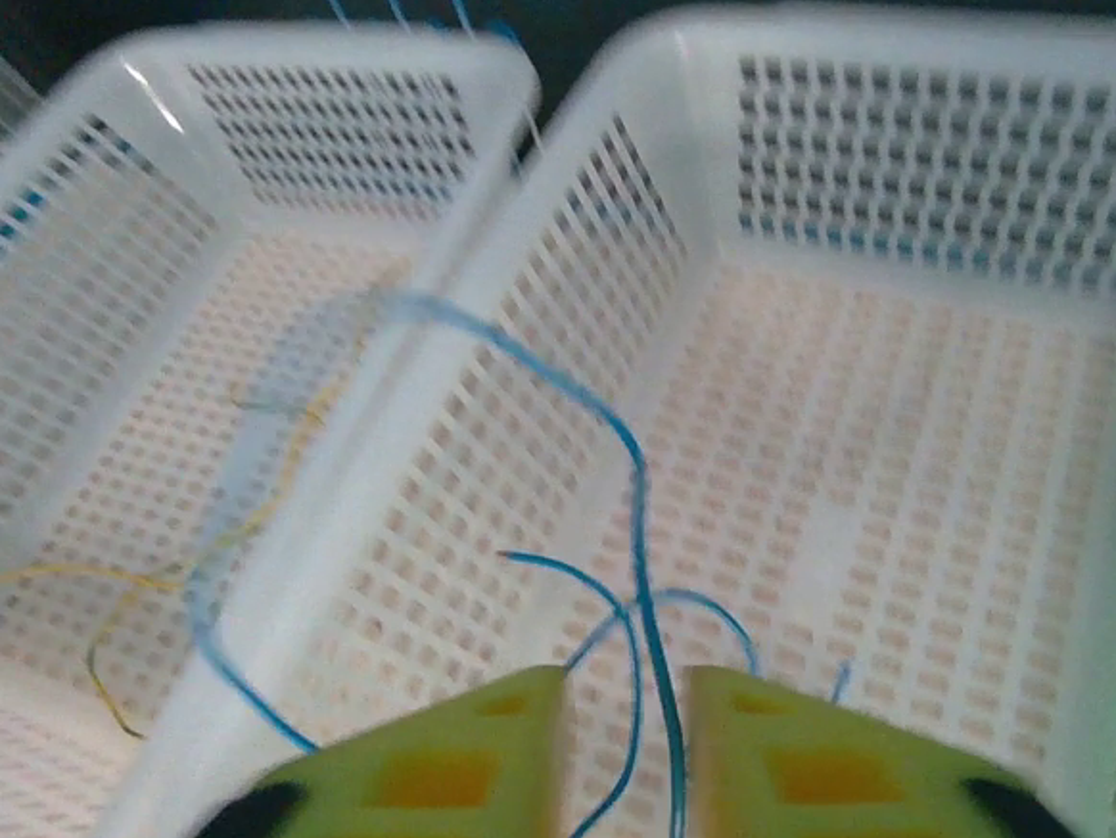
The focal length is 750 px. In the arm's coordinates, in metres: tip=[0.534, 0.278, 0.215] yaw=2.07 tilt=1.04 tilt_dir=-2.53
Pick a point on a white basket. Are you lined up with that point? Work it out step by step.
White basket: at (211, 196)
Going straight down, the gripper lands at: (732, 826)
Gap right in the picture ≈ -0.270 m
Gap up in the picture ≈ 0.325 m
Picture right, in the arm's axes = (cos(yaw), sin(yaw)) = (cos(2.07), sin(2.07)) = (-0.479, 0.878)
Picture up, in the arm's axes = (-sin(yaw), cos(yaw)) = (-0.878, -0.479)
Move = gap right × picture right + gap up × picture up = -0.270 × (-0.479, 0.878) + 0.325 × (-0.878, -0.479) = (-0.156, -0.393) m
Target = tip + move = (0.534, 0.278) + (-0.156, -0.393) = (0.378, -0.115) m
Length of the move = √((-0.156)² + (-0.393)²) = 0.423 m
Lined up (within 0.02 m)? 0.423 ≥ 0.02, so no
